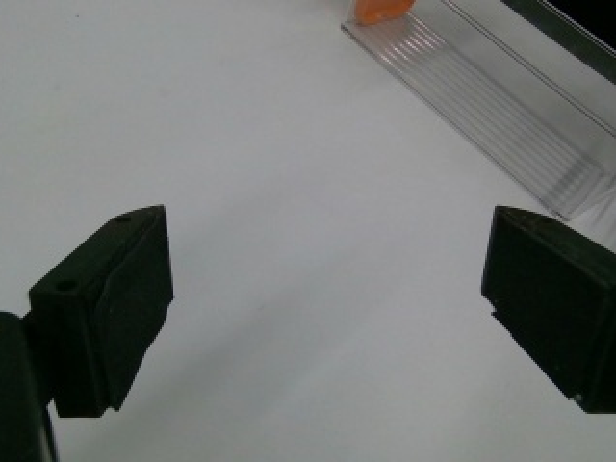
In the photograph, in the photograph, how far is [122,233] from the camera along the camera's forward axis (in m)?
0.08

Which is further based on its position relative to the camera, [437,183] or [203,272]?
[437,183]

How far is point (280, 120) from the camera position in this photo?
29.5 centimetres

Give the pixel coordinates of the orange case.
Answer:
[380, 8]

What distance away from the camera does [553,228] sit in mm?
87

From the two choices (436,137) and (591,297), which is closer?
(591,297)

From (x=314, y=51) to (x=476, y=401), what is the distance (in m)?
0.28

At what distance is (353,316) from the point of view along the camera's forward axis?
23.2 cm

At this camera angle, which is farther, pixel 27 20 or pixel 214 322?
pixel 27 20

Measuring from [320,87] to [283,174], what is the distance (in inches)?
3.79

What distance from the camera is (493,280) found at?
0.313 ft

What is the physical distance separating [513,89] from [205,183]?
12.21 inches

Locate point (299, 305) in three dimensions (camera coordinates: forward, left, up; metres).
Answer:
(0.227, 0.005, -0.040)

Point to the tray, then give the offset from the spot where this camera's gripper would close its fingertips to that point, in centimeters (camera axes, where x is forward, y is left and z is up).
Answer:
(566, 124), offset (27.3, -23.0, 10.5)

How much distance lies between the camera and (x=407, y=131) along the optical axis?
32.5 cm

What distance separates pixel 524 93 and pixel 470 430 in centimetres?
31.7

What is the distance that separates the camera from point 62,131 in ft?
0.80

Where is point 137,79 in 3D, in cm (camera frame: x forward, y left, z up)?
(27.8, 11.5, 10.2)

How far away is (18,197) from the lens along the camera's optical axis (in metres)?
0.21
